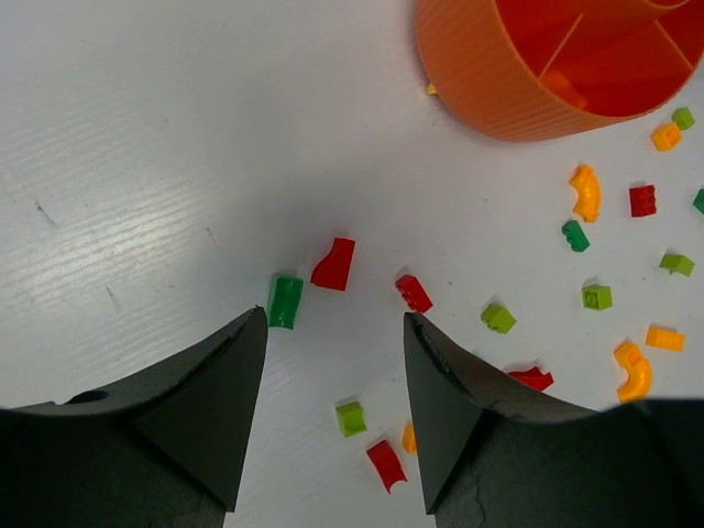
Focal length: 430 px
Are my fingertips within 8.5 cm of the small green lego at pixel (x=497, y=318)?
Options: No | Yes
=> No
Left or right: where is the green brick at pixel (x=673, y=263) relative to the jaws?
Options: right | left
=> right
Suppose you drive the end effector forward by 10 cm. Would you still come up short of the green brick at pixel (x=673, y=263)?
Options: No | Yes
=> Yes
